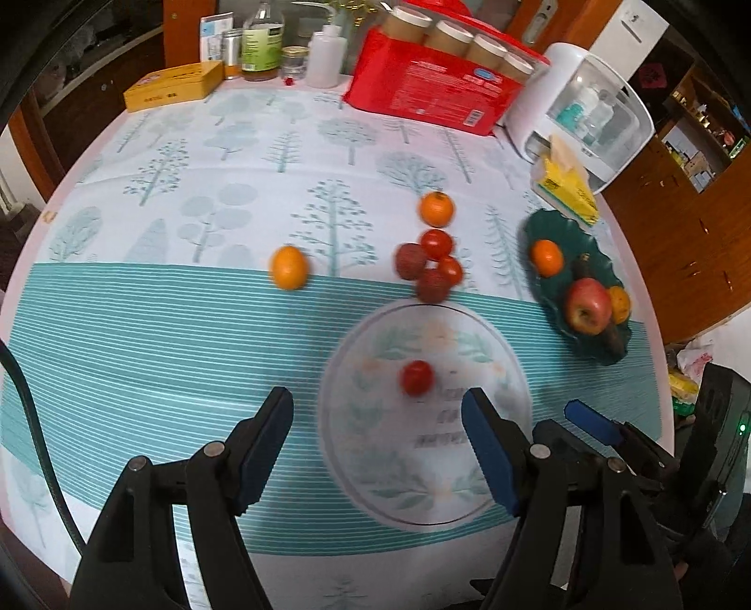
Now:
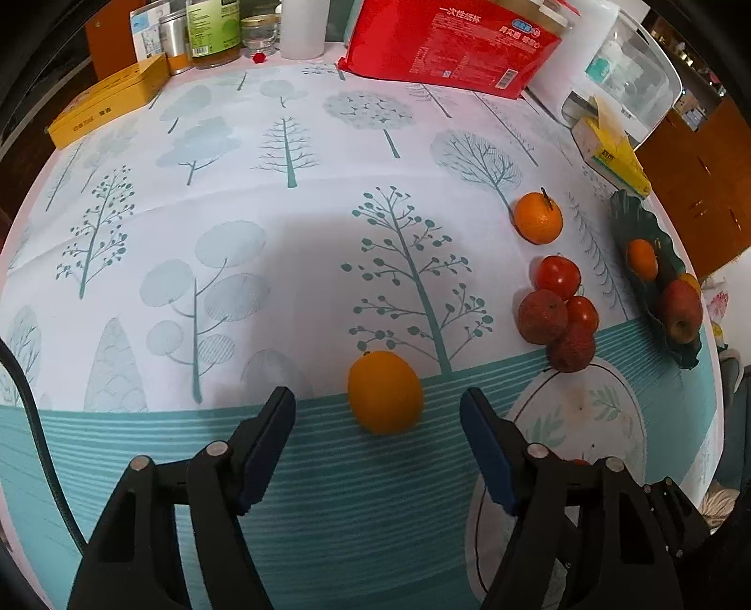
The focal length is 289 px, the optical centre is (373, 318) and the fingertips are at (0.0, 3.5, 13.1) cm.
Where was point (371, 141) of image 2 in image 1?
[338, 152]
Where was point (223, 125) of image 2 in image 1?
[251, 128]
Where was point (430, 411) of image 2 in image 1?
[314, 292]
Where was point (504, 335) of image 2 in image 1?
[383, 269]
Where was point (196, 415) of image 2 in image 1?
[191, 268]
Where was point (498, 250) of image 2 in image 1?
[398, 223]
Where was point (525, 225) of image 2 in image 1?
[421, 211]
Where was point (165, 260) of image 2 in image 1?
[199, 195]
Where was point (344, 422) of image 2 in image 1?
[266, 284]
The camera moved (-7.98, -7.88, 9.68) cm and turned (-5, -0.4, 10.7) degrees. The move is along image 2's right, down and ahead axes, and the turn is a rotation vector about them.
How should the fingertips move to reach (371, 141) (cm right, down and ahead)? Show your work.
Match in image 1: (338, 152)
Lens distortion: too large to triangulate
Estimated depth ≈ 20.0 cm
Right of the camera ≈ -0.2 cm
Down from the camera ≈ -14.2 cm
Offset = (right, down, depth) − fingertips = (-0.2, -14.2, 20.0) − (0.0, 3.5, 13.1) = (-0.2, -17.7, 6.9) cm
Would closing now pinch that exact spot? no
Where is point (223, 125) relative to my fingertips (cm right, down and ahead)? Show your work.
Match in image 1: (251, 128)
Lens distortion: too large to triangulate
Estimated depth ≈ 18.4 cm
Right of the camera ≈ -13.1 cm
Down from the camera ≈ -16.7 cm
Offset = (right, down, depth) − fingertips = (-13.1, -16.7, 18.4) − (0.0, 3.5, 13.1) = (-13.1, -20.2, 5.3) cm
Would closing now pinch that exact spot? no
